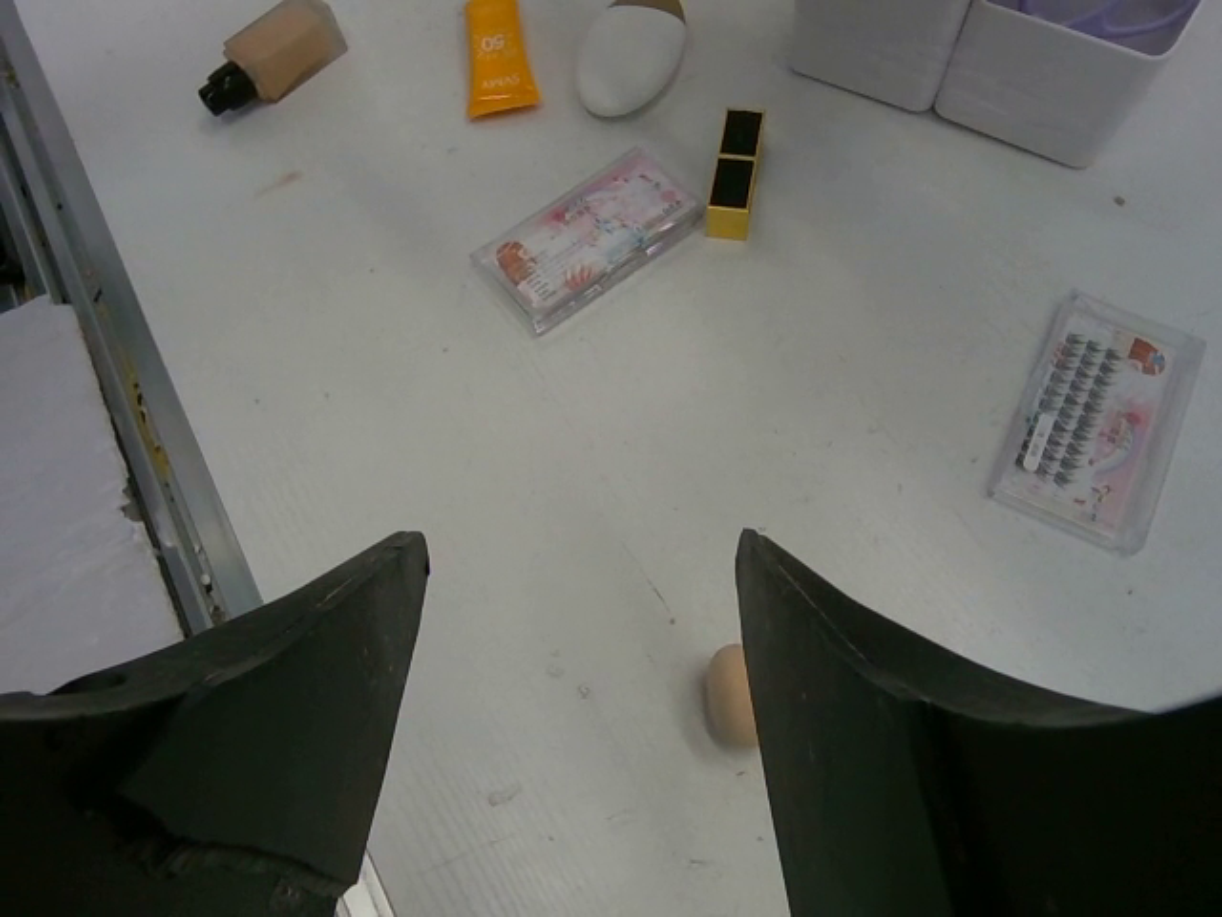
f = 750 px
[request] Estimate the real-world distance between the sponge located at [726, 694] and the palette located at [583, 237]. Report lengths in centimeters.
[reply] 25 centimeters
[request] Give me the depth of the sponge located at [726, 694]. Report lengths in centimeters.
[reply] 28 centimeters
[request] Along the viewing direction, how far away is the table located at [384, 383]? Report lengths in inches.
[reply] 15 inches
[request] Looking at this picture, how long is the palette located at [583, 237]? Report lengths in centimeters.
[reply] 12 centimeters
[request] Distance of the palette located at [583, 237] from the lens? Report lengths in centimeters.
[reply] 40 centimeters
